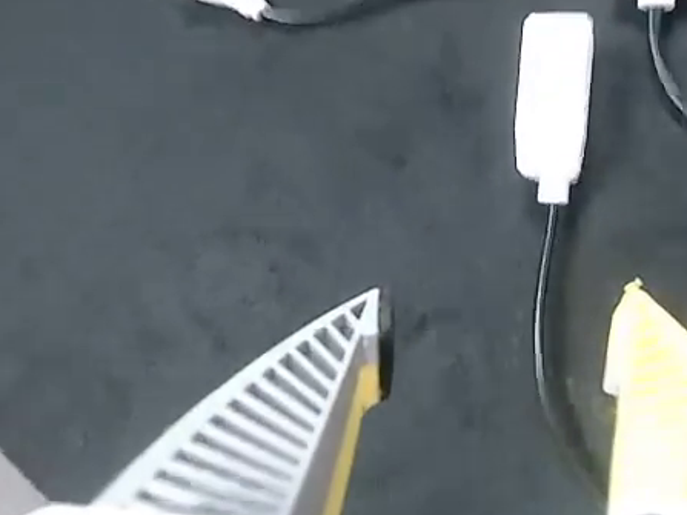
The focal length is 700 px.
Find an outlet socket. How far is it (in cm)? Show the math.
Pixel: (555, 91)
Edge pixels: (544, 203), (559, 13)
Size in pixels = √((559 - 544)² + (203 - 13)²) = 191 px
Actual size ≈ 5.6 cm
Depth = focal length · actual size / size in pixels = 700 · 5.6 / 191 = 20.5 cm
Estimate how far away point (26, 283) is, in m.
0.266
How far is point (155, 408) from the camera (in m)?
0.248
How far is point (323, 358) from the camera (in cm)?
11.0
